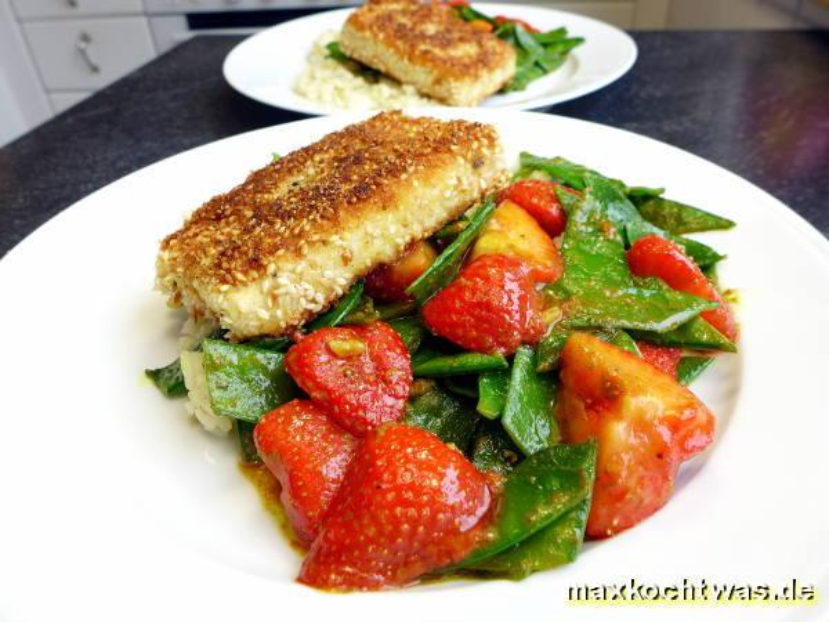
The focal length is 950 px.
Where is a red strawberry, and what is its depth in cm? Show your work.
Location: (398, 513)
Opposite edges: (311, 585), (464, 458)
Apparent size = √((464 − 311)² + (585 − 458)²) = 199 px
Actual size ≈ 4.2 cm
Distance from the camera = focal length × actual size / apparent size = 950 × 4.2 / 199 = 20.1 cm
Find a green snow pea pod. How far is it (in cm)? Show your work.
Location: (539, 496)
Opposite edges: (453, 568), (594, 441)
Apparent size = √((594 − 453)² + (568 − 441)²) = 190 px
Actual size ≈ 4.1 cm
Distance from the camera = focal length × actual size / apparent size = 950 × 4.1 / 190 = 20.5 cm
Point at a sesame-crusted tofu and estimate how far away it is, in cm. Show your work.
Location: (325, 220)
Opposite edges: (170, 297), (496, 134)
Apparent size = √((496 − 170)² + (297 − 134)²) = 364 px
Actual size ≈ 9.9 cm
Distance from the camera = focal length × actual size / apparent size = 950 × 9.9 / 364 = 25.8 cm
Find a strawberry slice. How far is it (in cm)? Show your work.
Location: (627, 429)
Opposite edges: (590, 335), (652, 513)
Apparent size = √((652 − 590)² + (513 − 335)²) = 188 px
Actual size ≈ 4.1 cm
Distance from the camera = focal length × actual size / apparent size = 950 × 4.1 / 188 = 20.7 cm
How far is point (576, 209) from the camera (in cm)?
27.6
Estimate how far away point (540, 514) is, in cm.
19.9
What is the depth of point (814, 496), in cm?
19.6
